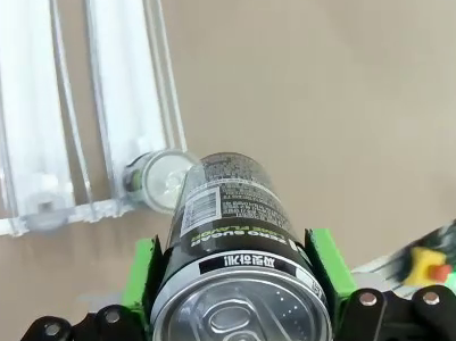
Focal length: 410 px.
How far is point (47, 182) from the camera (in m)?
0.428
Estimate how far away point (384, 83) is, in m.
0.625
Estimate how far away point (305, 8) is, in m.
0.586
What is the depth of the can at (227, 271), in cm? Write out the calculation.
Actual span ≈ 4.0 cm
Opposite edges: (165, 274), (310, 267)
Span in pixels = √((310 − 165)² + (274 − 267)²) = 145 px
Depth = focal length × actual span ÷ span in pixels = 410 × 4.0 ÷ 145 = 11.3 cm
